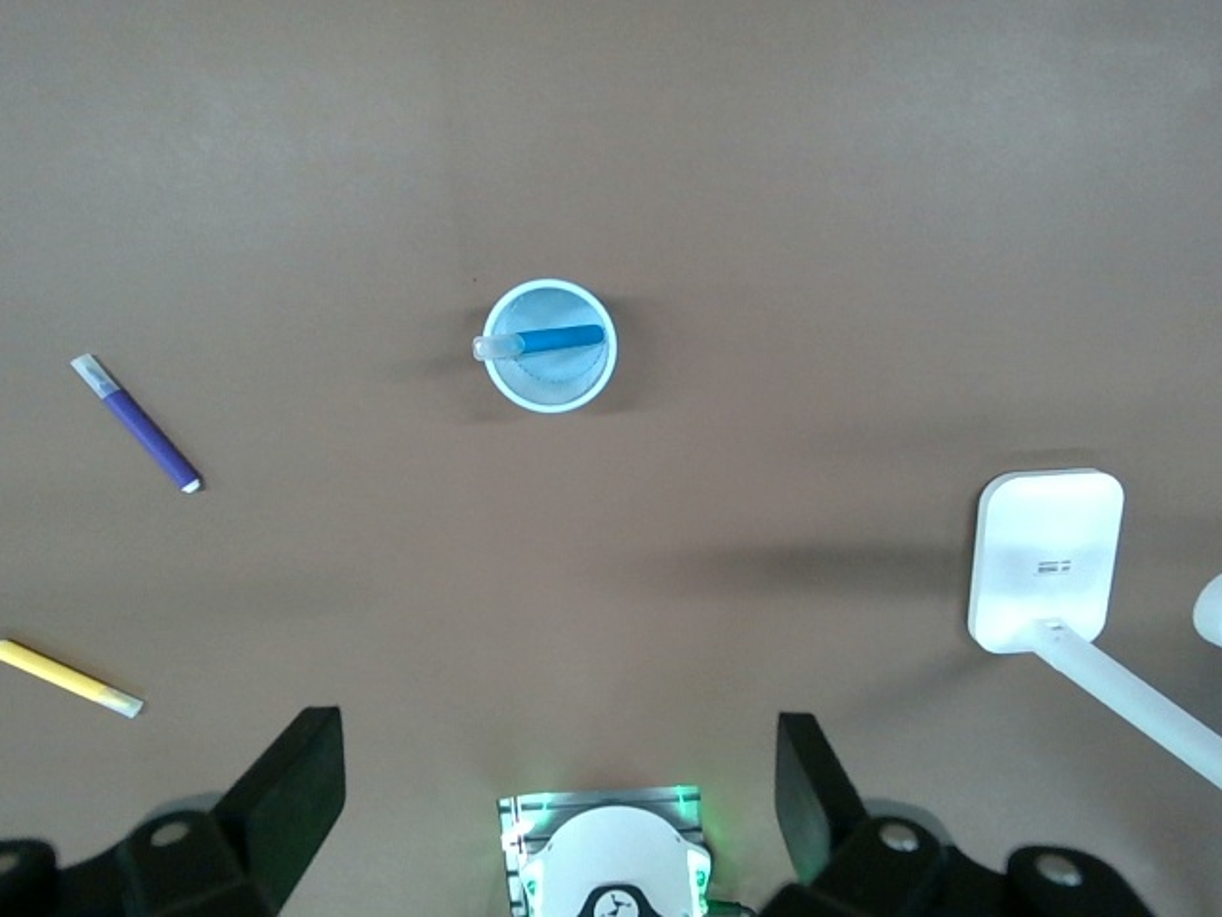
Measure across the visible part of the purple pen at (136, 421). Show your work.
Actual size ≈ 13.4 cm
Edges: (80, 358), (197, 489)
Size in the image = √((197 − 80)² + (489 − 358)²) = 176 px
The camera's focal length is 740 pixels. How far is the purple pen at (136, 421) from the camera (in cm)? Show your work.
Depth = focal length × actual size / size in the image = 740 × 13.4 / 176 = 56.3 cm
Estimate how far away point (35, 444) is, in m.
0.604
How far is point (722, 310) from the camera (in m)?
0.589
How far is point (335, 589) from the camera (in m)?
0.647
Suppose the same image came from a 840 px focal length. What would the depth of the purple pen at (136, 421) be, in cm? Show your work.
Depth = focal length × actual size / size in the image = 840 × 13.4 / 176 = 64.0 cm
